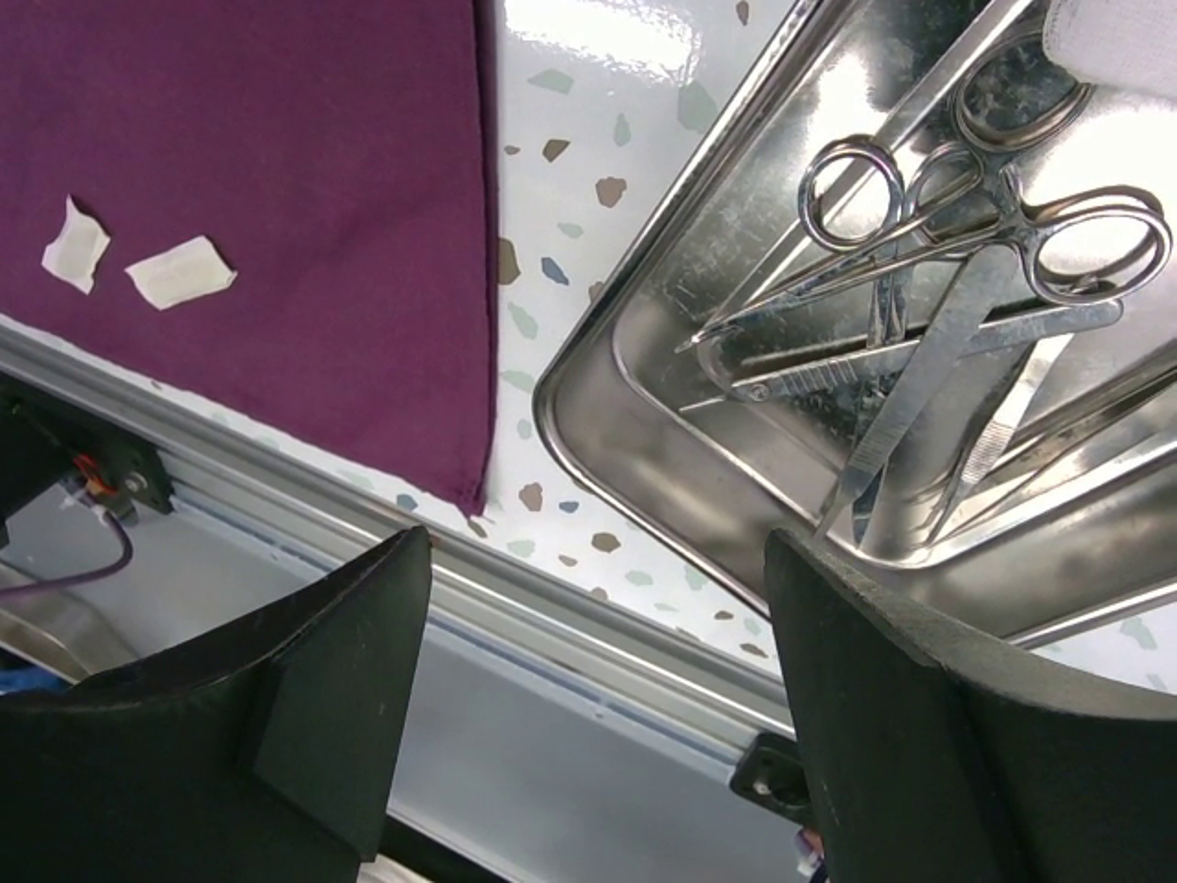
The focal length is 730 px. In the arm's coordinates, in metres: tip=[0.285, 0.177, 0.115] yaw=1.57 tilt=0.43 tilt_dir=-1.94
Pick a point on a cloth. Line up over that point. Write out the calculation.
Cloth: pixel (304, 133)
Going straight down, the gripper lands at: (735, 300)
Error right in the picture ≈ -0.154 m
Error up in the picture ≈ 0.033 m
Picture right, in the arm's axes = (cos(yaw), sin(yaw)) = (cos(1.57), sin(1.57)) = (0.001, 1.000)
Picture up, in the arm's axes = (-sin(yaw), cos(yaw)) = (-1.000, 0.001)
Move = error right × picture right + error up × picture up = -0.154 × (0.001, 1.000) + 0.033 × (-1.000, 0.001) = (-0.033, -0.154) m
New position = tip + move = (0.285, 0.177) + (-0.033, -0.154) = (0.252, 0.023) m
Length of the move = √((-0.033)² + (-0.154)²) = 0.157 m
Lined up before moving (within 0.02 m)? 0.157 ≥ 0.02, so no
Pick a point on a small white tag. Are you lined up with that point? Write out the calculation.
Small white tag: pixel (190, 271)
Going straight down, the gripper lands at: (735, 300)
Error right in the picture ≈ -0.244 m
Error up in the picture ≈ -0.038 m (as if seen from straight overhead; perspective puts the point's pixel above the landing spot)
Picture right, in the arm's axes = (cos(yaw), sin(yaw)) = (cos(1.57), sin(1.57)) = (0.001, 1.000)
Picture up, in the arm's axes = (-sin(yaw), cos(yaw)) = (-1.000, 0.001)
Move = error right × picture right + error up × picture up = -0.244 × (0.001, 1.000) + (-0.038) × (-1.000, 0.001) = (0.038, -0.244) m
New position = tip + move = (0.285, 0.177) + (0.038, -0.244) = (0.323, -0.067) m
Length of the move = √(0.038² + (-0.244)²) = 0.247 m
Lined up (within 0.02 m)? 0.247 ≥ 0.02, so no
